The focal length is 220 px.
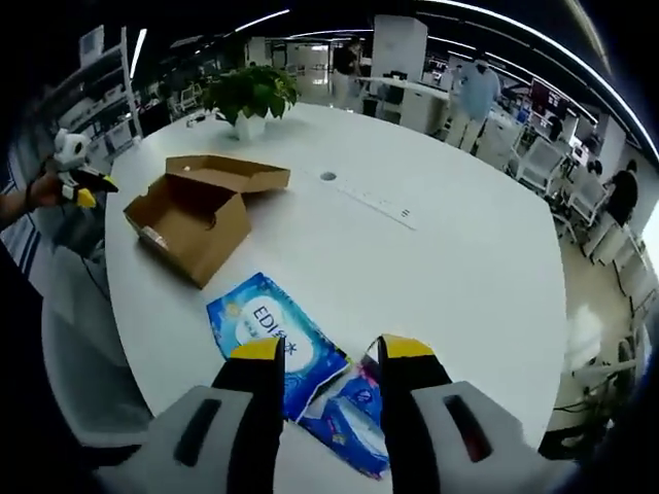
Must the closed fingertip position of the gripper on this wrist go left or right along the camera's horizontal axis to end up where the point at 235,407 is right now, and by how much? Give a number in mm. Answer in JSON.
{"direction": "left", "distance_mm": 42}

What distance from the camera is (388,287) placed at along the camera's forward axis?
0.325 metres

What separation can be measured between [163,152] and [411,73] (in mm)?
5358

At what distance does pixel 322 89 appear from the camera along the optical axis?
4.586m

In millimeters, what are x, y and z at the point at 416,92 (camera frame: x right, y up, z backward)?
(1151, 2034, -2220)

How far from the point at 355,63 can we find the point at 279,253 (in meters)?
5.895

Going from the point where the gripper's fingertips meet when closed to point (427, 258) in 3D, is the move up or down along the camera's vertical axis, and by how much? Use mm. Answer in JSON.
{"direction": "up", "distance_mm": 28}

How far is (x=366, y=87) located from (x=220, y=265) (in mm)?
4688

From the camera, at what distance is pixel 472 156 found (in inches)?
27.29

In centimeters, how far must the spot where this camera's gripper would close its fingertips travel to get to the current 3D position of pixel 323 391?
12.3

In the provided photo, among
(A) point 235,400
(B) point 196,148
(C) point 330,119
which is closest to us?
(A) point 235,400

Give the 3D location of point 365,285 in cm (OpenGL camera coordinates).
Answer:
(5.3, -6.5, -32.8)

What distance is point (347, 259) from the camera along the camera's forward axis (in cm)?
36.1

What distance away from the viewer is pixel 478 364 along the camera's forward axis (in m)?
0.229

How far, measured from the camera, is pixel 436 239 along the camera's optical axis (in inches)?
15.42

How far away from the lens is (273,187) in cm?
41.9

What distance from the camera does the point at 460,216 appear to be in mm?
440

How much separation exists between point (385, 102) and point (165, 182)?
4404 mm

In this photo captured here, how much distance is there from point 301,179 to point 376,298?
34.8cm

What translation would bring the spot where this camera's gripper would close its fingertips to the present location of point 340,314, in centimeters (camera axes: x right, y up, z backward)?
(0.2, -4.6, -16.9)

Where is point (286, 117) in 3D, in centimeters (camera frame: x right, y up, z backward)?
(-21.2, 60.7, -90.6)

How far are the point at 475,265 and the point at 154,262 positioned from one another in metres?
0.646

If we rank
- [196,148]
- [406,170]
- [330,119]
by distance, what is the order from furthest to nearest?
1. [330,119]
2. [196,148]
3. [406,170]

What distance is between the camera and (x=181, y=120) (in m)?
1.202

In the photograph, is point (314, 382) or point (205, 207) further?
point (205, 207)

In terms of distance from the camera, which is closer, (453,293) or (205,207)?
(453,293)

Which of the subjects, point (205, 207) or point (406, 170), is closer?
point (205, 207)
